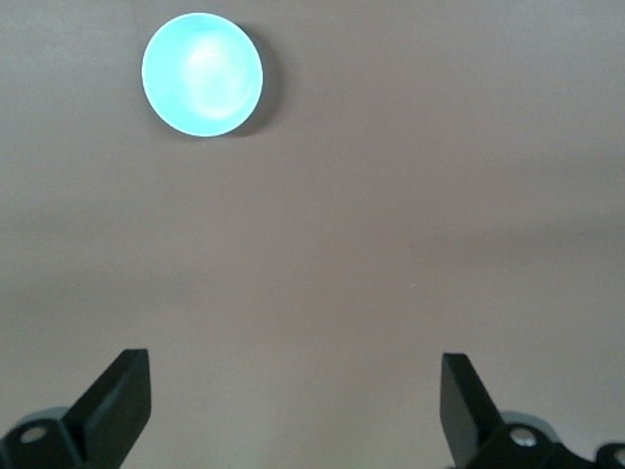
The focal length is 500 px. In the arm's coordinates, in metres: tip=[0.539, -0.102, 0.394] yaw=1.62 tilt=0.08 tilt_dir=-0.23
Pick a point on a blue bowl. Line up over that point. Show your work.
Blue bowl: pixel (204, 75)
Going straight down, the gripper lands at: (327, 166)
Offset right in the picture ≈ -0.130 m
Offset up in the picture ≈ 0.101 m
Picture right, in the arm's axes = (cos(yaw), sin(yaw)) = (cos(1.62), sin(1.62)) = (-0.049, 0.999)
Picture up, in the arm's axes = (-sin(yaw), cos(yaw)) = (-0.999, -0.049)
Move = offset right * picture right + offset up * picture up = -0.130 * (-0.049, 0.999) + 0.101 * (-0.999, -0.049) = (-0.095, -0.135) m
New position = tip + move = (0.539, -0.102) + (-0.095, -0.135) = (0.444, -0.237) m
Distance to move = sqrt((-0.095)^2 + (-0.135)^2) = 0.165 m
Lined up to begin with (within 0.02 m)? 0.165 >= 0.02, so no
